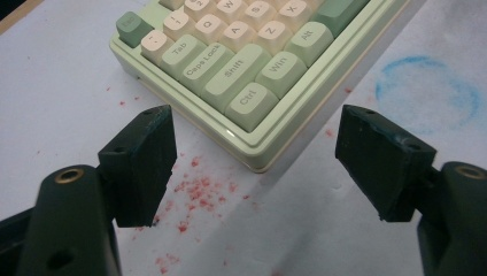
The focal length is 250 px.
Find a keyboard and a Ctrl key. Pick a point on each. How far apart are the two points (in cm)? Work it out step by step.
Keyboard: at (247, 61), depth ~ 12.9 cm
Ctrl key: at (249, 107), depth ~ 11.7 cm
Gap in the image plane ~ 2.6 cm
Depth gap = 12.9 - 11.7 = 1.2 cm
Total distance = sqrt(gap in the image plane**2 + depth gap**2) = sqrt(2.6**2 + 1.2**2) = 2.9 cm
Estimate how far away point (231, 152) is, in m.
0.135
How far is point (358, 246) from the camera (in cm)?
10.6
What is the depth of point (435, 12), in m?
0.148
